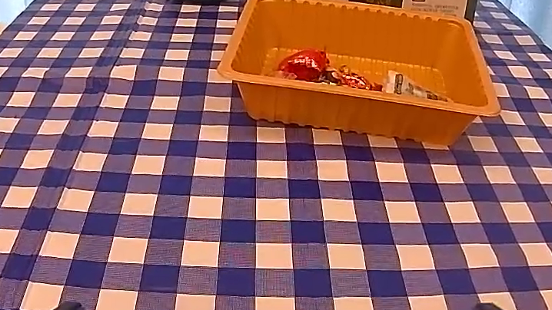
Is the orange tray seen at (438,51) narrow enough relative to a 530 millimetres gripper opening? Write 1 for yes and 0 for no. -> 1
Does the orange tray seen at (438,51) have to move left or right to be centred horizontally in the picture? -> left
